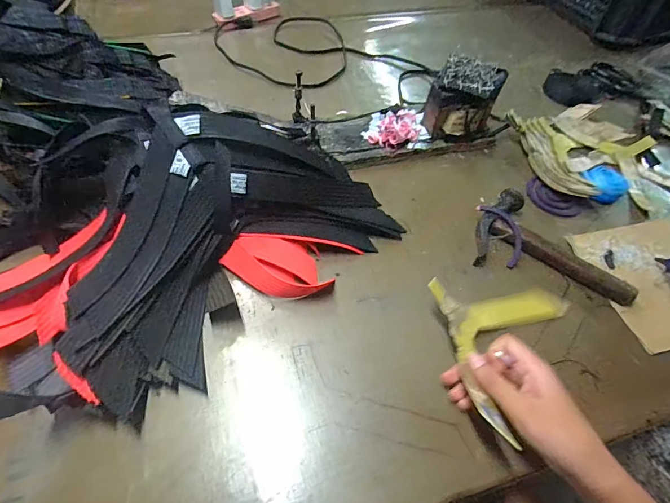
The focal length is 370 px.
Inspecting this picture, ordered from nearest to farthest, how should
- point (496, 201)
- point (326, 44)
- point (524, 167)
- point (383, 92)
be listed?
point (496, 201) → point (524, 167) → point (383, 92) → point (326, 44)

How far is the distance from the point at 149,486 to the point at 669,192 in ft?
2.405

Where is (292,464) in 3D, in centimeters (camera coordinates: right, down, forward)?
(-3.6, 18.5, 31.7)

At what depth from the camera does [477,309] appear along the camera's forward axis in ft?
1.279

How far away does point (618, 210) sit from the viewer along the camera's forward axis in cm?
51.3

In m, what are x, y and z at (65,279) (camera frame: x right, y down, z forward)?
(-0.257, 0.027, 0.348)

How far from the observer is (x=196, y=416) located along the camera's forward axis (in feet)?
1.100

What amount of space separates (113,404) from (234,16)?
79.5cm

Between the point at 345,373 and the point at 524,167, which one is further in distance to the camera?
the point at 524,167

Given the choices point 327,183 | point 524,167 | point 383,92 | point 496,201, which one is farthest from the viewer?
point 383,92

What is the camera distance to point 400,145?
0.535m

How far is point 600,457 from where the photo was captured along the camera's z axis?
10.88 inches

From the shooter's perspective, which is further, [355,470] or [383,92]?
[383,92]

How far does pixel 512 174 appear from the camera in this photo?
54.2 centimetres

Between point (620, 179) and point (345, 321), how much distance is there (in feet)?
1.471

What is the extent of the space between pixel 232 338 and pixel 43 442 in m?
0.177

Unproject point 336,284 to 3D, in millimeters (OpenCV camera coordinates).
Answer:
(2, 38, 422)

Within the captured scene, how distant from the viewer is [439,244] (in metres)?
0.466

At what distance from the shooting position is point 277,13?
0.826 m

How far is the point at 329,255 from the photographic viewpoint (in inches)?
17.48

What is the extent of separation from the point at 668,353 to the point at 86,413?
584 mm

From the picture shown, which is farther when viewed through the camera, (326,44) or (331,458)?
(326,44)

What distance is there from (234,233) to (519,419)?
0.328 m
